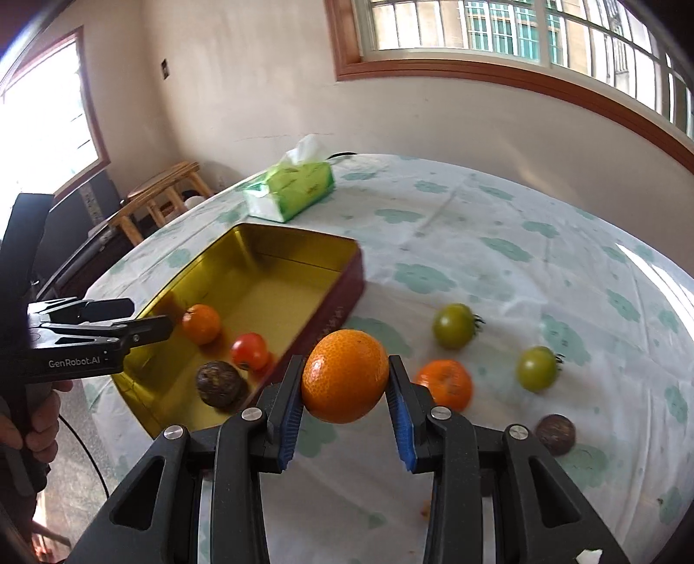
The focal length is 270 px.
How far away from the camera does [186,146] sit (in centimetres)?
182.3

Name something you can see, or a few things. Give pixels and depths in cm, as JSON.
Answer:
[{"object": "dark wrinkled fruit", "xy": [219, 384], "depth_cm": 18.3}, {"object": "orange", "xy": [345, 375], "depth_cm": 9.3}, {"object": "table", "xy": [499, 269], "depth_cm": 26.6}]

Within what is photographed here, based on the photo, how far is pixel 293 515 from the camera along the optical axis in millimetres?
131

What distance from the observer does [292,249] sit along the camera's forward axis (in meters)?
0.302

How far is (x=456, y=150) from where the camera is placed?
75.6cm

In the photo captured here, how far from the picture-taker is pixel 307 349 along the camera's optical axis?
0.191 meters

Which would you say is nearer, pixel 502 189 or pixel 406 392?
pixel 406 392

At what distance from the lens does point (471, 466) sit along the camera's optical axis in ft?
0.170

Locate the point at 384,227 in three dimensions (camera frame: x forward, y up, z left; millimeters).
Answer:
(347, 91, -53)

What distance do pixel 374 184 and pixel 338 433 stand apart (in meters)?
0.421

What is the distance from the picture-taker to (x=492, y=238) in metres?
0.309

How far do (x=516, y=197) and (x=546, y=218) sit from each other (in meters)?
0.076

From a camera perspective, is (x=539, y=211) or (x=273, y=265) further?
(x=539, y=211)

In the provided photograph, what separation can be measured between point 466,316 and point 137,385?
1.073 feet

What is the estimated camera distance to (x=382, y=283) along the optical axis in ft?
0.897

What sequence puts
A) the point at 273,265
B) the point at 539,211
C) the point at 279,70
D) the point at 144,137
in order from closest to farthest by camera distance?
the point at 273,265
the point at 539,211
the point at 279,70
the point at 144,137

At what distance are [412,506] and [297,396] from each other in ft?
0.393

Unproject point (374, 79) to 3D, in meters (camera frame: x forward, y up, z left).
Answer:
(0.734, 0.784, -0.108)
